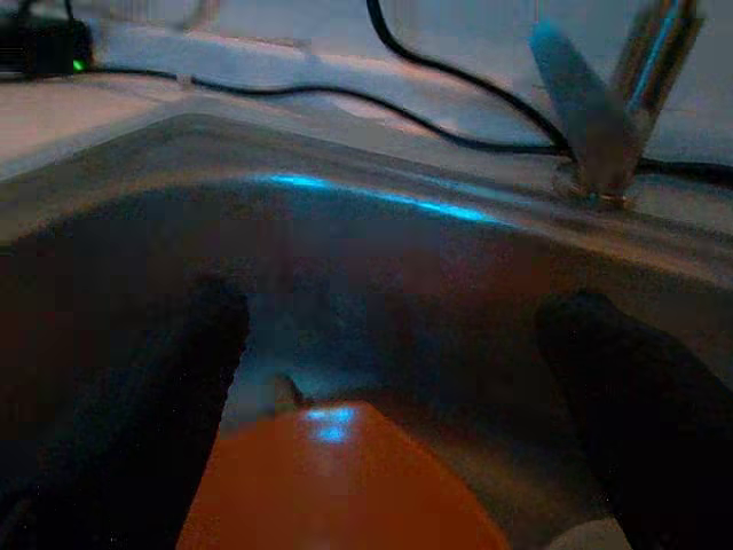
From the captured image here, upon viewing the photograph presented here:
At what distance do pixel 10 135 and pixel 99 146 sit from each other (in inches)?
2.54

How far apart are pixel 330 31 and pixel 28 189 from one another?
0.710ft

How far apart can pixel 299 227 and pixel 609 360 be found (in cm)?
22.7

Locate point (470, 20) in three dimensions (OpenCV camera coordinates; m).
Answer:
(0.065, -0.156, 0.282)

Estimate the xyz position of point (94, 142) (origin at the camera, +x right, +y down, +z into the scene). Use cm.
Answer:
(-16.3, -7.7, 27.2)

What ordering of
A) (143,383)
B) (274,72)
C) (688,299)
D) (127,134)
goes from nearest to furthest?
1. (143,383)
2. (688,299)
3. (127,134)
4. (274,72)

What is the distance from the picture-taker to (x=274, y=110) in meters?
0.316

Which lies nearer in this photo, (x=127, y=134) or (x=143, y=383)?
(x=143, y=383)

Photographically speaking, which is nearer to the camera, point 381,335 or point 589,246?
point 589,246

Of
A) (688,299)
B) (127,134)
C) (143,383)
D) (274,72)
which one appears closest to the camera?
(143,383)

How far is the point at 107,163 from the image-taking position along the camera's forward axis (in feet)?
0.821

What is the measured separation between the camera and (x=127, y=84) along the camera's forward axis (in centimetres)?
35.8

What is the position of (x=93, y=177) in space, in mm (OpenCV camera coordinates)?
(-145, -50, 241)

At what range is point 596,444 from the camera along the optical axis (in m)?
0.079

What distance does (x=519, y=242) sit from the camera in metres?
0.244

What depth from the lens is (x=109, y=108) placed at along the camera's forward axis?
316 millimetres

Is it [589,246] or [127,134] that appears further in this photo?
[127,134]

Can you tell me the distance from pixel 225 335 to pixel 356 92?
28.0 centimetres

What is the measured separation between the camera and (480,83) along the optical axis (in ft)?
0.969

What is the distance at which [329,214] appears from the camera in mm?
276

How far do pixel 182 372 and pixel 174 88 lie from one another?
344 mm

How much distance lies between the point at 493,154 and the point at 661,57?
9.2 cm

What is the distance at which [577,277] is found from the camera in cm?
24.1
